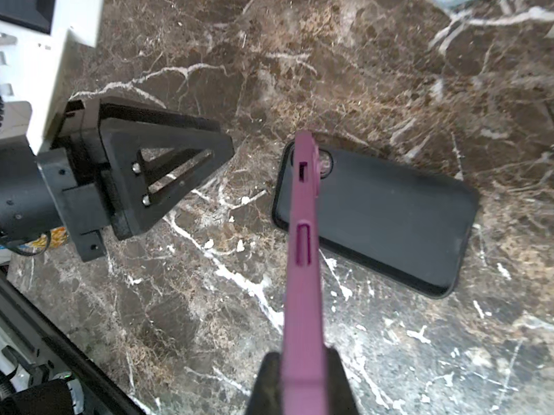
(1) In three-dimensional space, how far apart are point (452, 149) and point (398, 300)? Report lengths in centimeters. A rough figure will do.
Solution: They're about 10 centimeters apart.
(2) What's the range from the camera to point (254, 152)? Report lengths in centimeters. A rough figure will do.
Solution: The camera is 32 centimeters from point (254, 152).
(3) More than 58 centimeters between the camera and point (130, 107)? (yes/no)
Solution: No
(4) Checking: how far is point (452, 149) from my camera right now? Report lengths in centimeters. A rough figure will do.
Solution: The camera is 22 centimeters from point (452, 149).
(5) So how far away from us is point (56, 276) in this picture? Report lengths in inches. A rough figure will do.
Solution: Approximately 20 inches.
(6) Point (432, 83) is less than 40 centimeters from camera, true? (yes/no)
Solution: Yes
